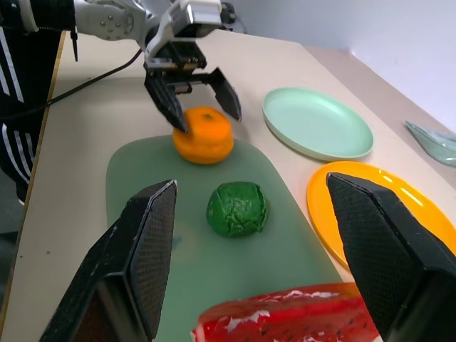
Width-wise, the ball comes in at 60 mm.
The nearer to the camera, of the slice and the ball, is the slice.
